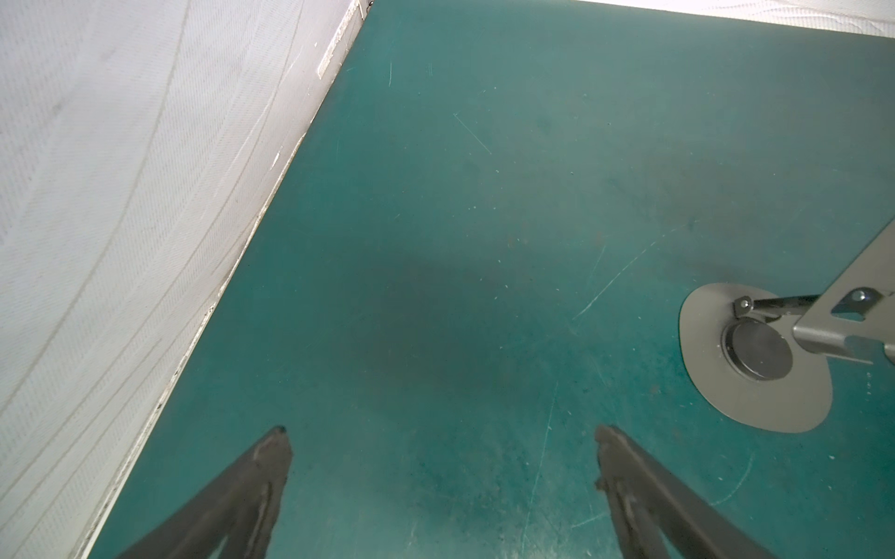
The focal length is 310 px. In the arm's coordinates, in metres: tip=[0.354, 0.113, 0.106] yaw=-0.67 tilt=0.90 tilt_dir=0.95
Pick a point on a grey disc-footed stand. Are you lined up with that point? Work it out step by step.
Grey disc-footed stand: at (760, 340)
Going straight down, the gripper lands at: (451, 440)
Gap right in the image ≈ 0.191 m
Gap up in the image ≈ 0.050 m
Image right, in the arm's axes = (cos(yaw), sin(yaw)) = (cos(-0.67), sin(-0.67)) = (0.784, -0.621)
Image up, in the arm's axes = (-sin(yaw), cos(yaw)) = (0.621, 0.784)
Move = gap right × image right + gap up × image up = 0.191 × (0.784, -0.621) + 0.050 × (0.621, 0.784) = (0.181, -0.079) m
Target = tip + move = (0.354, 0.113) + (0.181, -0.079) = (0.535, 0.034) m
Length of the move = √(0.181² + (-0.079)²) = 0.197 m
Lined up (within 0.02 m)? 0.197 ≥ 0.02, so no
